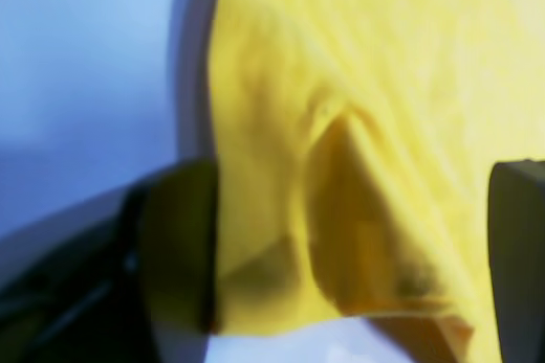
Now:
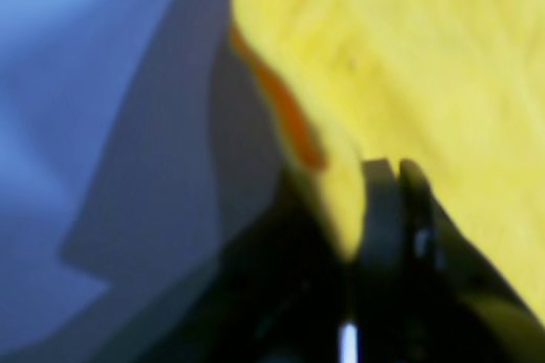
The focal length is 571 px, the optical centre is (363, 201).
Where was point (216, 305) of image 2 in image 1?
on the gripper
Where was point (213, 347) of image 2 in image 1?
on the gripper
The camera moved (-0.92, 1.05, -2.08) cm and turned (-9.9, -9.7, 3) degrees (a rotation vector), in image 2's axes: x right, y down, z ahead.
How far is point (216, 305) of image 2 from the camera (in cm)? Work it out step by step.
Match in image 1: it moves with the camera, so can't triangulate
Estimated depth: about 7.7 cm
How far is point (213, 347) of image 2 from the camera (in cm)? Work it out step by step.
Match in image 1: it moves with the camera, so can't triangulate
Estimated depth: about 7.0 cm
